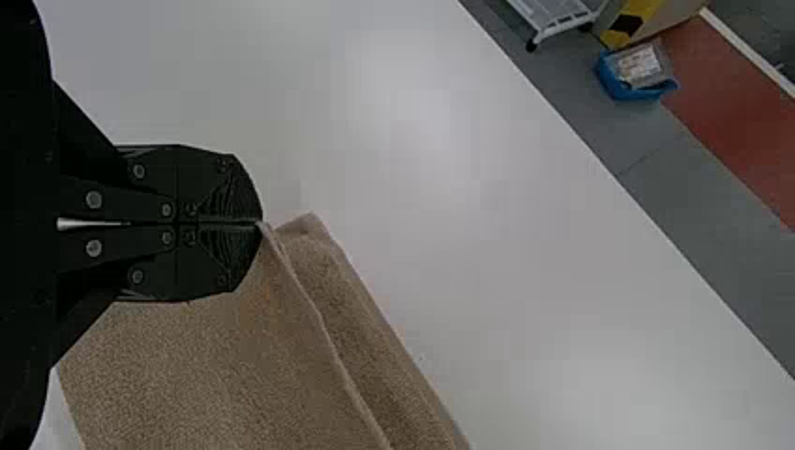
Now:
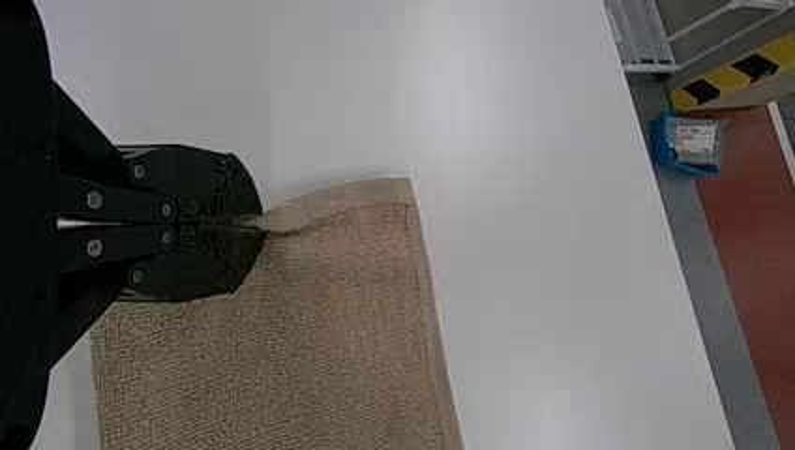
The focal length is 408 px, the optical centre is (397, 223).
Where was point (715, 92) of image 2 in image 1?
[638, 20]
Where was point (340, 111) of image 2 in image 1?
[215, 73]
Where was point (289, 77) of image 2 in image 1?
[172, 63]
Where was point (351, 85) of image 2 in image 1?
[219, 55]
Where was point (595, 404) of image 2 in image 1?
[498, 215]
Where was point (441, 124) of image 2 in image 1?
[297, 61]
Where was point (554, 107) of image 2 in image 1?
[390, 27]
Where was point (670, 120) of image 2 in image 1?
[609, 59]
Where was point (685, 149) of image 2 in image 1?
[635, 77]
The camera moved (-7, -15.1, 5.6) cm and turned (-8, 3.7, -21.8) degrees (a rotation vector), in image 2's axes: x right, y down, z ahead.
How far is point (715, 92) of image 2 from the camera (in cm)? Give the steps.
Same point in image 1: (638, 20)
Lens distortion: small
Without the rotation = (638, 20) rotated by (8, -3.7, 21.8) degrees = (687, 61)
Parallax in y = 61 - 92 = -31 px
Pixels from centre = 61 - 223 = -162 px
Depth = (focal length * move down - pixels from centre * move ahead) / parallax = (408 * (-15.1) - (-162) * 5.6) / (-31) = (-6160.8 - (-907.2)) / (-31) = -5253.6 / (-31) = 169.5 cm
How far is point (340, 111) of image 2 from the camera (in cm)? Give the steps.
Same point in image 1: (215, 73)
Lens distortion: small
Without the rotation = (215, 73) rotated by (8, -3.7, 21.8) degrees = (256, -70)
Parallax in y = -70 - 111 = -181 px
Pixels from centre = -70 - 223 = -293 px
Depth = (focal length * move down - pixels from centre * move ahead) / parallax = (408 * (-15.1) - (-293) * 5.6) / (-181) = (-6160.8 - (-1640.8)) / (-181) = -4520 / (-181) = 25.0 cm
